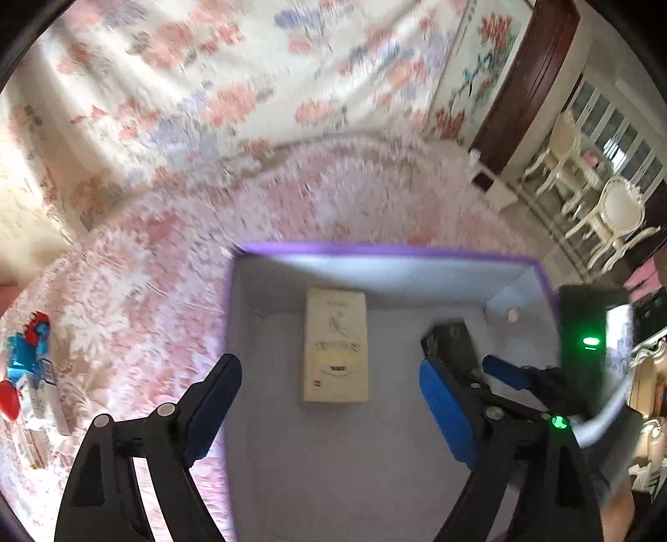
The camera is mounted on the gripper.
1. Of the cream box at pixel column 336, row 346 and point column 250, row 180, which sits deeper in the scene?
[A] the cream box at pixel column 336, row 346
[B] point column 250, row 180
[B]
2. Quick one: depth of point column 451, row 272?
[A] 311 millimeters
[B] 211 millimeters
[B]
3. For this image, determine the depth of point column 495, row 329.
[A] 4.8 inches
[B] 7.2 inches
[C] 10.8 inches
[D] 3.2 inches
[C]
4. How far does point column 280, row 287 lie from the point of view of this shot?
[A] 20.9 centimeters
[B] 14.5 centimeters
[A]
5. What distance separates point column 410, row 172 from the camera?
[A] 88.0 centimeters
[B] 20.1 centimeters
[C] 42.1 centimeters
[C]
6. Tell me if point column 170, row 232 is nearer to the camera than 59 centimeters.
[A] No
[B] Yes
[B]
